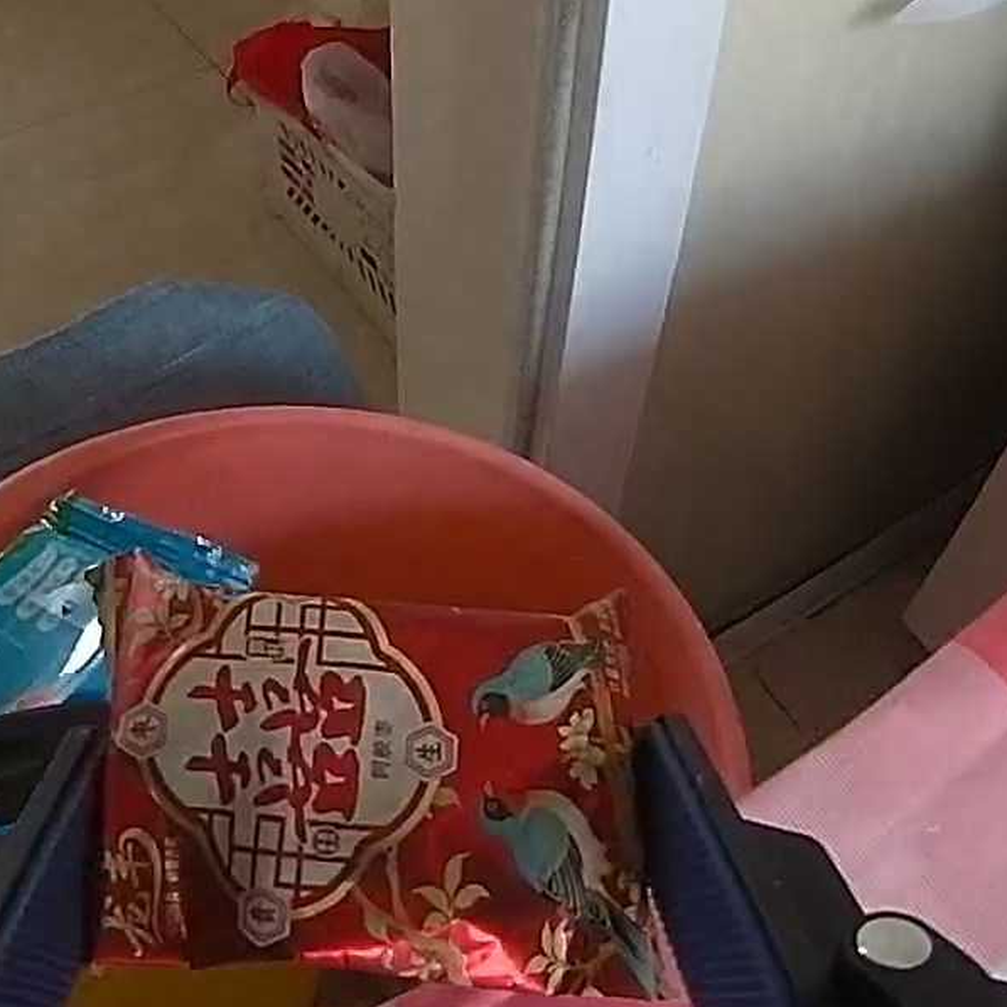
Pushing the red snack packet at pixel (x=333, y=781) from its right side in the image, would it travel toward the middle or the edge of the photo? The edge.
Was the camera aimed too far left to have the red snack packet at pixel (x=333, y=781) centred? No.
